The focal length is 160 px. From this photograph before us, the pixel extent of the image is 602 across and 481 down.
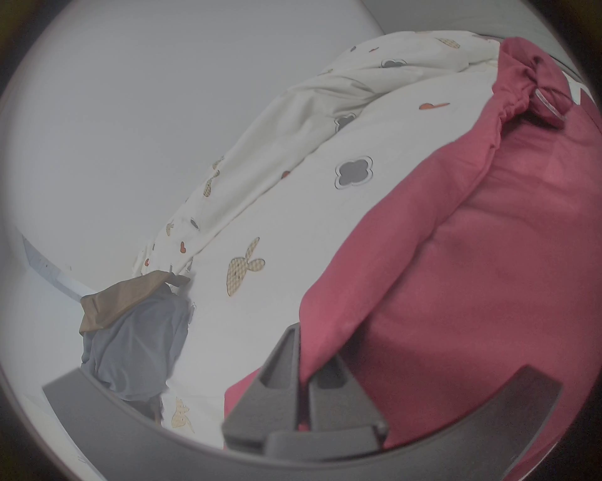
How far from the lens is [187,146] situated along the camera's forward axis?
0.593 meters

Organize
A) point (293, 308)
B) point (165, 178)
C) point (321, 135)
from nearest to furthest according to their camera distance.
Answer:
point (293, 308) → point (321, 135) → point (165, 178)

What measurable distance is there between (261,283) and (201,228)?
339 millimetres

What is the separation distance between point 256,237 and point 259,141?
0.618ft

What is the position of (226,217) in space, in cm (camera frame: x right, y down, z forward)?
(-16.2, -5.2, 33.6)

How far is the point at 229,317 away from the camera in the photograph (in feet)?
0.566

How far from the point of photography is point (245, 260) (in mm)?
211

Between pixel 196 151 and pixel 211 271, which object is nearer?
pixel 211 271

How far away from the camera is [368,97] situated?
20.7cm

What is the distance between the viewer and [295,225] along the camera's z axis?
0.584ft

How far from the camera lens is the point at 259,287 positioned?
0.165 m

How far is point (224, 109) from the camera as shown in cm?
54.3

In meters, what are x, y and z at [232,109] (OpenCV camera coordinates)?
(-0.295, -0.575, 0.553)

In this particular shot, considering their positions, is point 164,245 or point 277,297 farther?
point 164,245

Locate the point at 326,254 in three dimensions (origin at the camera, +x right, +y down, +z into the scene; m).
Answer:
(0.022, 0.011, 0.132)

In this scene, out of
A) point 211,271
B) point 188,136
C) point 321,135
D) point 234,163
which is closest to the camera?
point 321,135

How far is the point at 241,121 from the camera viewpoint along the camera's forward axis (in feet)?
1.956

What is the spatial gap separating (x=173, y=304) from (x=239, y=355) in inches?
9.11

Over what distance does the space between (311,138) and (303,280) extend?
0.233 meters

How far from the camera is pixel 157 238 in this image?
64.7 cm

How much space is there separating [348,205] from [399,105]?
189mm

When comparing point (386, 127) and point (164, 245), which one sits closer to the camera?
point (386, 127)

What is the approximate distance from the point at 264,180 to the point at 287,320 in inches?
9.63
